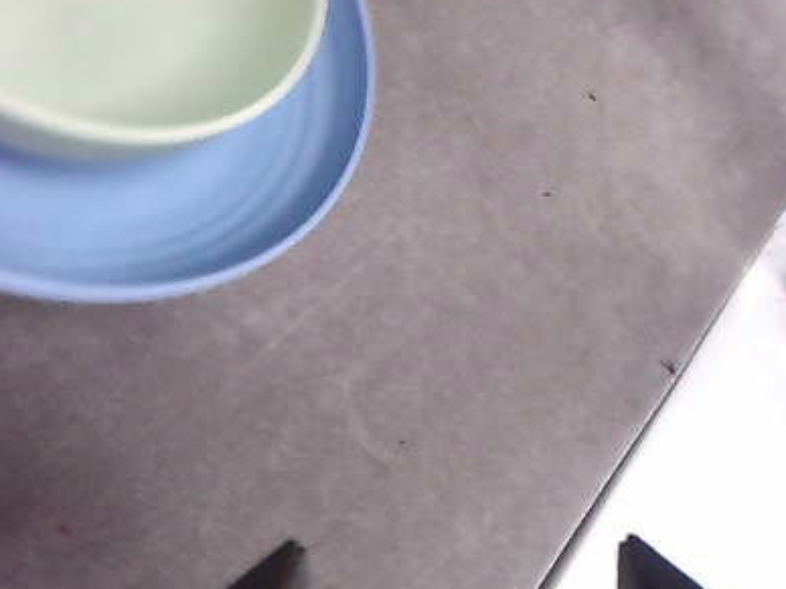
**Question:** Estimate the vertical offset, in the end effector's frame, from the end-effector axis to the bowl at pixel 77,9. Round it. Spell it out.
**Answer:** up: seven centimetres

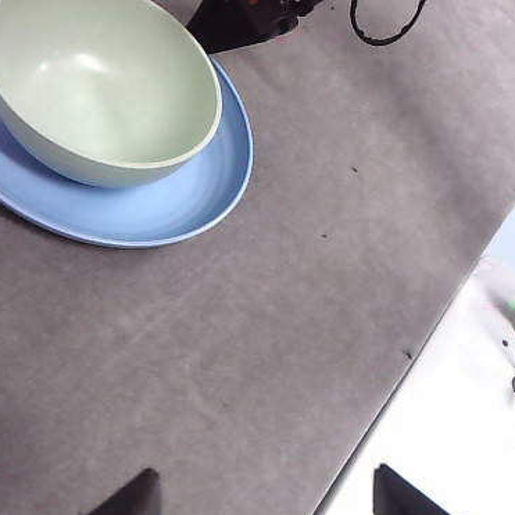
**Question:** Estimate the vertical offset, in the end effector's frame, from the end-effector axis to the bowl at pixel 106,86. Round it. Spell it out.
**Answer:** up: eight centimetres

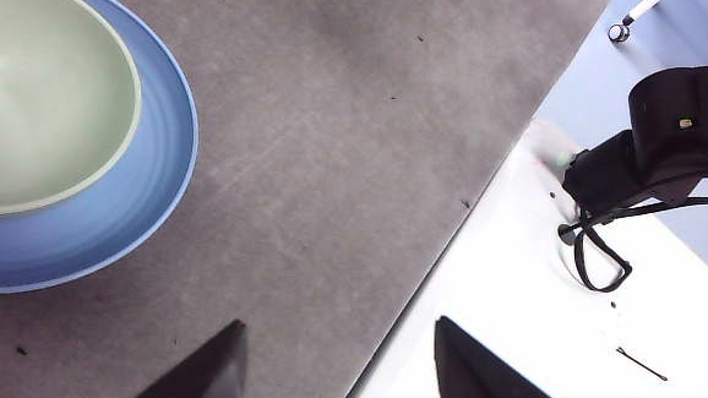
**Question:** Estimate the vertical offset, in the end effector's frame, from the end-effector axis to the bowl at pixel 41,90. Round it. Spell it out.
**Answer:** up: two centimetres

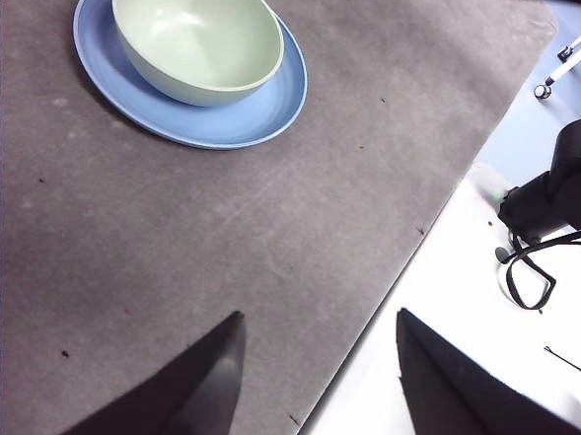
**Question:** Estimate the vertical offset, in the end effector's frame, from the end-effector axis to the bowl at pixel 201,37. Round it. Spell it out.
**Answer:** up: eight centimetres

